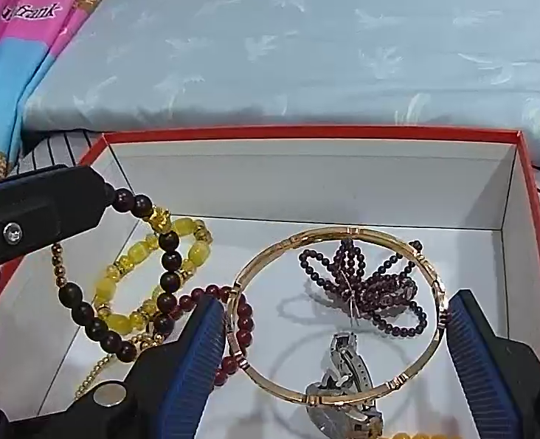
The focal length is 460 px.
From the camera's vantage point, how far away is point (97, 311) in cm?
23.9

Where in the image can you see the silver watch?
(334, 424)

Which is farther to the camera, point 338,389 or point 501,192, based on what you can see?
point 501,192

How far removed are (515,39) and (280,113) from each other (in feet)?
0.63

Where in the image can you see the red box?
(538, 256)

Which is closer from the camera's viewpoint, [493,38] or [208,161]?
[208,161]

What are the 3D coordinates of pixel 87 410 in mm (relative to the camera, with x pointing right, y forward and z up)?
(-35, 75, -35)

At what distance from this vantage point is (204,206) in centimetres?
27.0

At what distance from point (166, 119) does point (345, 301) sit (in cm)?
19.3

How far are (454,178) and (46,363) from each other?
0.23m

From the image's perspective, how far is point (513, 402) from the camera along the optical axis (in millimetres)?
70

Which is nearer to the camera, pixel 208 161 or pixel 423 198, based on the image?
pixel 423 198

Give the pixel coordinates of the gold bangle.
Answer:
(261,374)

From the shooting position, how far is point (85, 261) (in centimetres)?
24.6

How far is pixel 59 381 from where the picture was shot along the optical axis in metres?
0.22

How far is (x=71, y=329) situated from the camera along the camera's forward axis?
0.23 metres

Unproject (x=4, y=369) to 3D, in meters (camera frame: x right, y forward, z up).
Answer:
(-0.131, 0.186, -0.073)

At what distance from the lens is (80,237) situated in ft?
0.79

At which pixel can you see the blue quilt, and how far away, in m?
[445,12], 0.342 m

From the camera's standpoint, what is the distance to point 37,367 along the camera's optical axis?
20.8 centimetres

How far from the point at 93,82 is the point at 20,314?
0.820 ft
